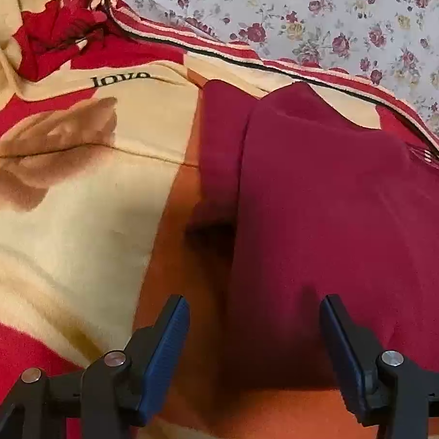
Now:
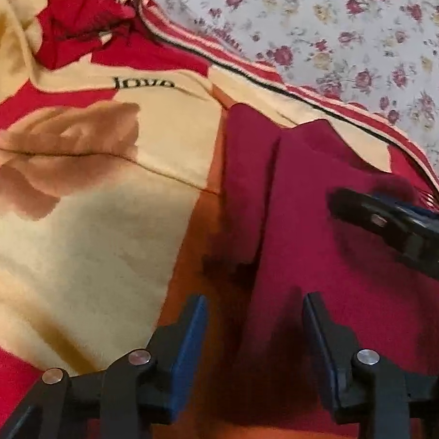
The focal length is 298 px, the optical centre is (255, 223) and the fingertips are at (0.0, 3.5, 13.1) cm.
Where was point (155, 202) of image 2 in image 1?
[135, 181]
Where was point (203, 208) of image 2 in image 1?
[182, 180]
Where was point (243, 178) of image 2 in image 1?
[218, 148]
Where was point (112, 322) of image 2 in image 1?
[100, 295]
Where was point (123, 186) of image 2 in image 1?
[104, 170]
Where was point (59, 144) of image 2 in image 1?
[45, 144]
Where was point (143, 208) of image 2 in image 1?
[124, 187]
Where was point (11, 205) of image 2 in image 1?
[6, 202]
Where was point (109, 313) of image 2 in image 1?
[97, 285]
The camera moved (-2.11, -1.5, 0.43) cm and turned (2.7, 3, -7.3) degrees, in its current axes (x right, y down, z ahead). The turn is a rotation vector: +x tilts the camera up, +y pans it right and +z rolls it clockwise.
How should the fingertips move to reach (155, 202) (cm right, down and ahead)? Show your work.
Same point in image 1: (135, 181)
Lens distortion: too large to triangulate
Estimated depth ≈ 15.9 cm
Right of the camera ≈ -5.5 cm
Down from the camera ≈ -1.1 cm
From the fingertips = (right, down, depth) - fingertips = (-5.5, -1.1, 15.9) - (0.0, 3.5, 13.1) = (-5.5, -4.6, 2.8) cm
Between the fingers? no
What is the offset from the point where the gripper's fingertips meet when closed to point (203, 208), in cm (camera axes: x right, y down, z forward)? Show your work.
Same point in image 1: (182, 180)
Lens distortion: small
Corrected for the turn = (182, 180) rotated by (-2.7, -3, 7.3) degrees = (171, 184)
Disparity in x = 171 - 203 = -32 px
Pixels from centre = 171 - 255 = -84 px
Depth = (focal length · move right - pixels from centre · move ahead) / disparity = (298 · (-2.11) - (-84) · 0.43) / (-32) = (-628.78 - (-36.12)) / (-32) = -592.66 / (-32) = 18.5 cm
Right of the camera = (x - centre x) · depth / focal length = (203 - 255) · 18.5 / 298 = -3.2 cm
Down from the camera = (y - centre y) · depth / focal length = (208 - 223) · 18.5 / 298 = -0.9 cm
From the fingertips = (right, down, depth) - fingertips = (-3.2, -0.9, 18.5) - (0.0, 3.5, 13.1) = (-3.2, -4.4, 5.4) cm
Between the fingers? no
